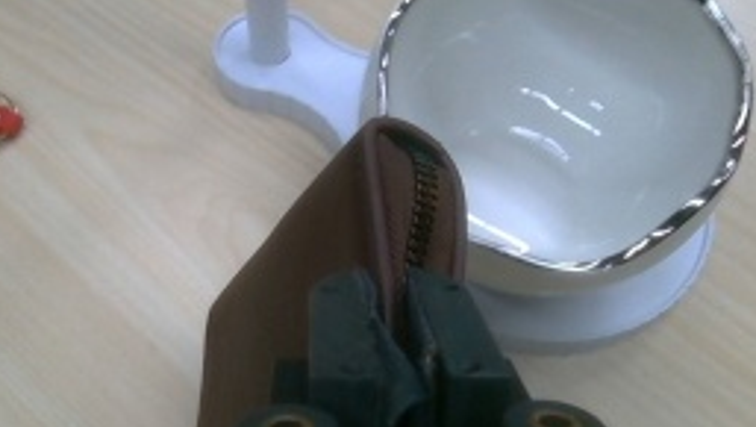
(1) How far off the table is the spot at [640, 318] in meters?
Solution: 0.015 m
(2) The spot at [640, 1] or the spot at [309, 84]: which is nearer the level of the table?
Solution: the spot at [309, 84]
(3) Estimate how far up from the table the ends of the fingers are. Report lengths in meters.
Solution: 0.151 m
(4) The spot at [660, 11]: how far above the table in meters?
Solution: 0.100 m
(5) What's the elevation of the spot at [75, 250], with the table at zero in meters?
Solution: 0.000 m
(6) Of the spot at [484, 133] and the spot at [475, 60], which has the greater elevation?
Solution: the spot at [475, 60]
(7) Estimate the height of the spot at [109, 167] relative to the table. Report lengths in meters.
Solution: 0.000 m
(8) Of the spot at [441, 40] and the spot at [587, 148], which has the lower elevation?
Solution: the spot at [587, 148]
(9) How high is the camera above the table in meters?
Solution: 0.254 m
